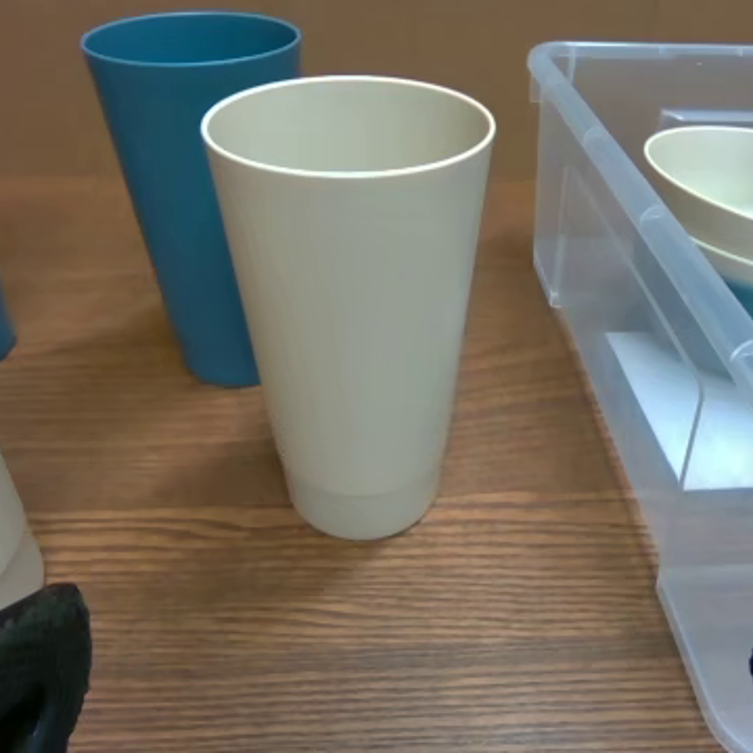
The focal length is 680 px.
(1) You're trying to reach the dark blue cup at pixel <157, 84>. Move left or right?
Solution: Hmm, left.
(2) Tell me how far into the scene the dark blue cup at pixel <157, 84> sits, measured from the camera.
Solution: Approximately 0.257 m.
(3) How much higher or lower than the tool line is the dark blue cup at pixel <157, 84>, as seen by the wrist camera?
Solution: Looks like 0.060 m up.
